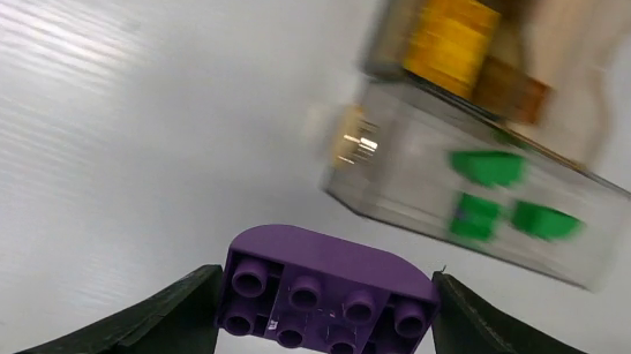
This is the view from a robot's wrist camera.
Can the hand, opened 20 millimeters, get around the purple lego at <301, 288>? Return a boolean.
false

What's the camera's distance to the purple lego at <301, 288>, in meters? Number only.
0.122

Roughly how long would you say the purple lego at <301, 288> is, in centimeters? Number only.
6.1

